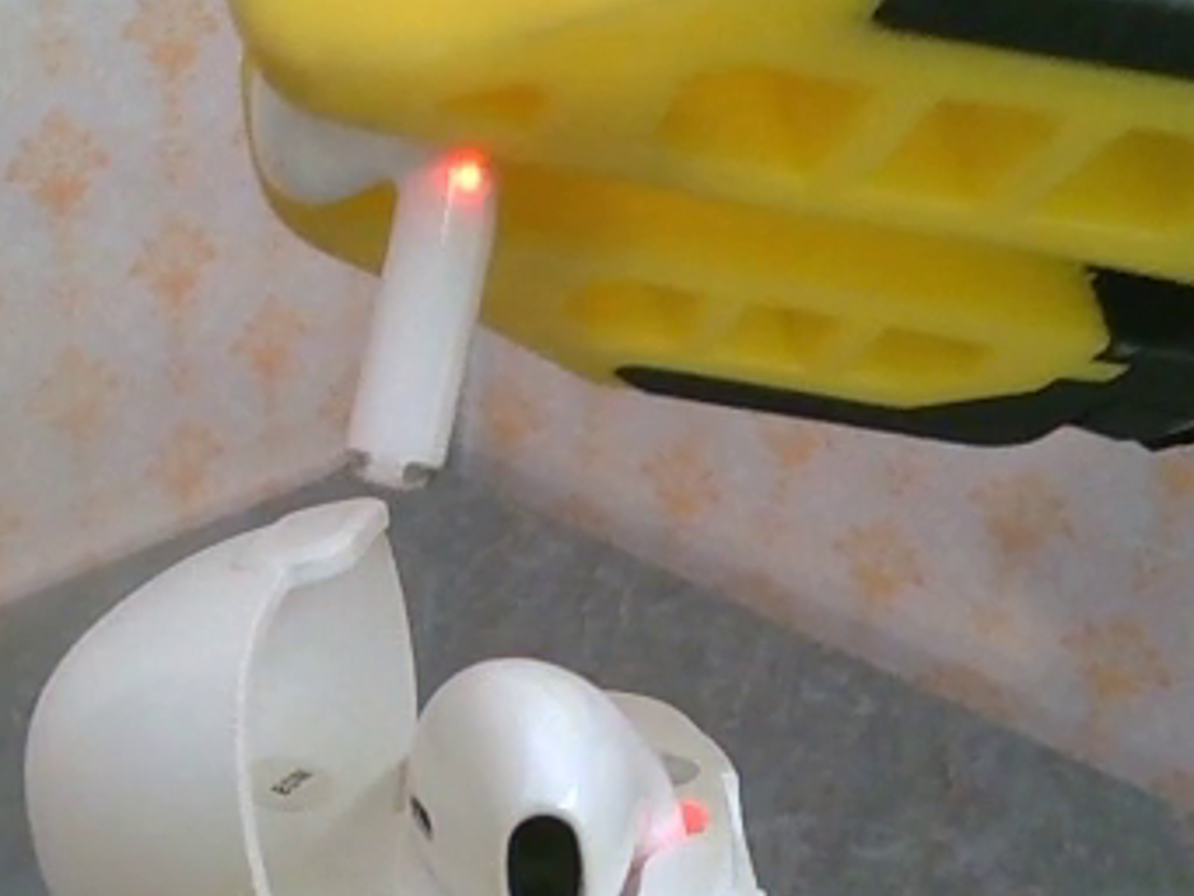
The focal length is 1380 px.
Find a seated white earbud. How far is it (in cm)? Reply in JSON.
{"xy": [540, 789], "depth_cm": 6.4}
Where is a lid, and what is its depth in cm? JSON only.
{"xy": [222, 733], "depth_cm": 6.2}
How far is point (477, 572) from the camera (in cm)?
82.2
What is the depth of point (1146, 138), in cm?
7.9
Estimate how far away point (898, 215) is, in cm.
8.5
